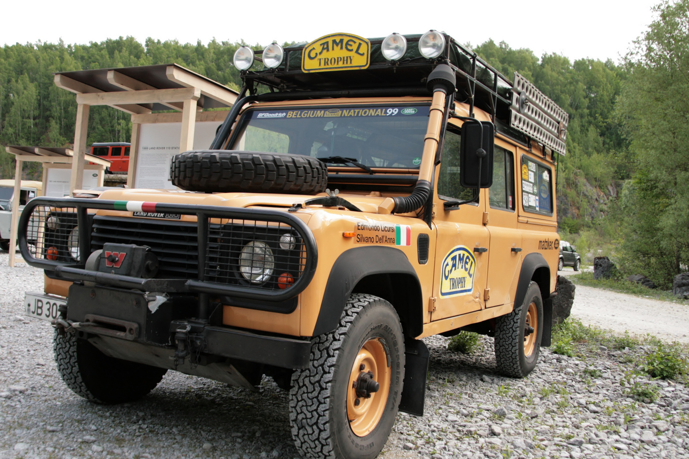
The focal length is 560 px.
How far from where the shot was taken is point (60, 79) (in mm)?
8512

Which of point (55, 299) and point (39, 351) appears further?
point (39, 351)

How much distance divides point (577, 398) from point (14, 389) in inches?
176

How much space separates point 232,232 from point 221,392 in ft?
7.25

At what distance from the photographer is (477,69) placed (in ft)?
15.1

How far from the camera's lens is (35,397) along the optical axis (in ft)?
13.1

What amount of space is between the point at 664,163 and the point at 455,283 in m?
15.6

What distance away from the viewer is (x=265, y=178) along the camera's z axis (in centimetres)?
317

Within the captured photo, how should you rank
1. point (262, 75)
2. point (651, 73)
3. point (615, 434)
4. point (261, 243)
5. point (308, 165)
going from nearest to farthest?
point (261, 243)
point (308, 165)
point (615, 434)
point (262, 75)
point (651, 73)

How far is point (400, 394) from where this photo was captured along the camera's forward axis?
3319 millimetres

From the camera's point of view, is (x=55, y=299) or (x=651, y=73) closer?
(x=55, y=299)

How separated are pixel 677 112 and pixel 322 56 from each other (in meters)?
16.0

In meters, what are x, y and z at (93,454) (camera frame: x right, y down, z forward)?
(-1.36, 1.22, 3.05)

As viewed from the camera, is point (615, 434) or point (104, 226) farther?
point (615, 434)

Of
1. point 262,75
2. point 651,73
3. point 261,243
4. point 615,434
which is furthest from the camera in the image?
point 651,73

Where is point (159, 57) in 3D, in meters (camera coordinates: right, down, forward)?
(-20.75, -19.25, 63.70)

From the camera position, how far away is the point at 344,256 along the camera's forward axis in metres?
2.78

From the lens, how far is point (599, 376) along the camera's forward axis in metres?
5.57

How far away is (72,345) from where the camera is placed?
11.9 feet

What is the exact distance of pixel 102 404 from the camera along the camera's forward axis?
3.88 m

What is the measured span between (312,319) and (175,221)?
0.89 m

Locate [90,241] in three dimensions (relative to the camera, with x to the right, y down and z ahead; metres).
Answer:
(-1.41, 0.07, 3.16)

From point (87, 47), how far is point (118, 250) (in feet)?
289
